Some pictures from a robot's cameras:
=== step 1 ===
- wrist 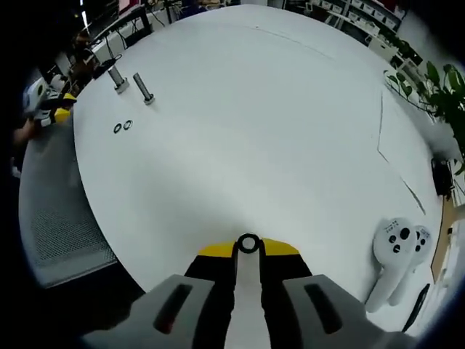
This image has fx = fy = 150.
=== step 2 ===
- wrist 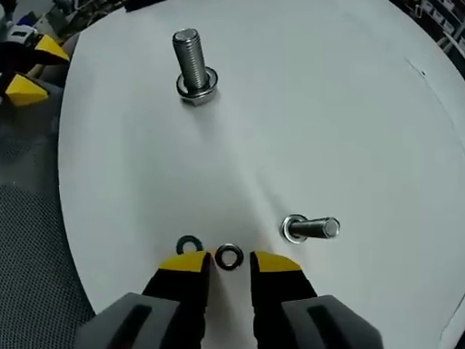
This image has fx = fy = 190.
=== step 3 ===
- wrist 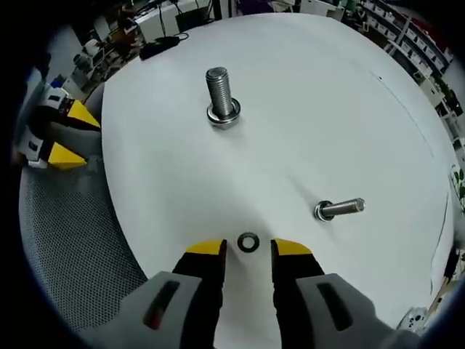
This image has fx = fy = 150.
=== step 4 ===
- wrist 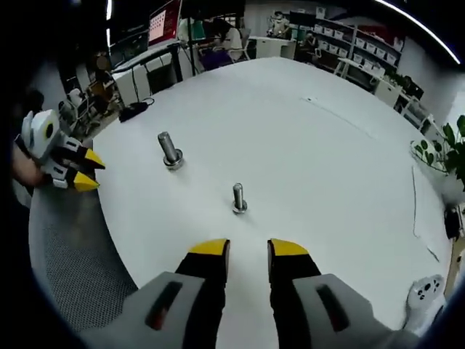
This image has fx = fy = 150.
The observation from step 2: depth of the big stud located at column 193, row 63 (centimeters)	12.3
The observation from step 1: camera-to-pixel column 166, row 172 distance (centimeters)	16.5
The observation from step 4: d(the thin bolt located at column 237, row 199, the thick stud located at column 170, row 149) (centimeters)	13.8
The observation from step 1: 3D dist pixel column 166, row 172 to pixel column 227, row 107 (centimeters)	11.7
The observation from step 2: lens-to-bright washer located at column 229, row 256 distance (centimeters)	12.8
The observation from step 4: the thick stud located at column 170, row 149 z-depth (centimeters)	22.6
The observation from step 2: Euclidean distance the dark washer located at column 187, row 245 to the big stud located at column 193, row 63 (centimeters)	13.4
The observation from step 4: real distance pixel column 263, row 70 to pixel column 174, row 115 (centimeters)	48.5
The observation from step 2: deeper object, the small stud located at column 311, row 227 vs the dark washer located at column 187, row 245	dark washer
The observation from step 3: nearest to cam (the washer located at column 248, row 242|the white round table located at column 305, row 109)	washer
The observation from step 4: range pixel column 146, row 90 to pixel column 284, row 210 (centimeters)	234.9
